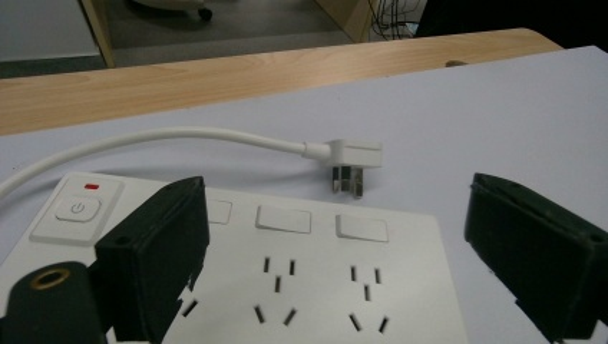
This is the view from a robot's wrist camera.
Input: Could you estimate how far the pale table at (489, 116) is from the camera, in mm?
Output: 312
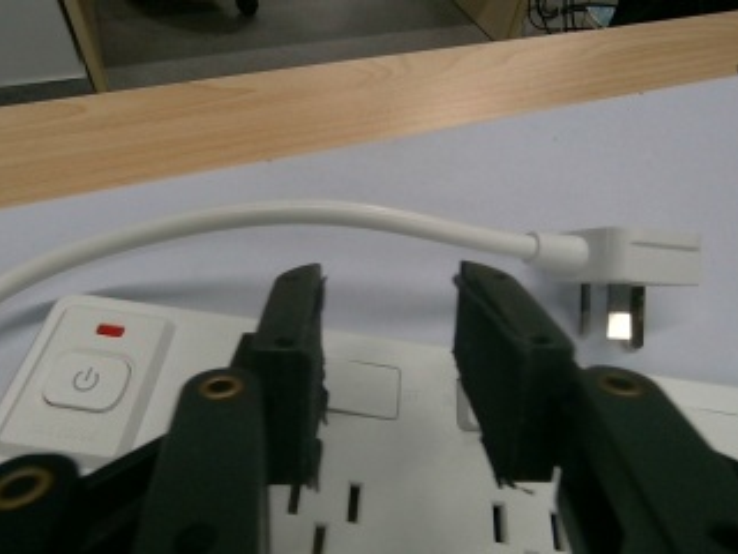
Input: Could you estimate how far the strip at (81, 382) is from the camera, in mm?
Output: 112
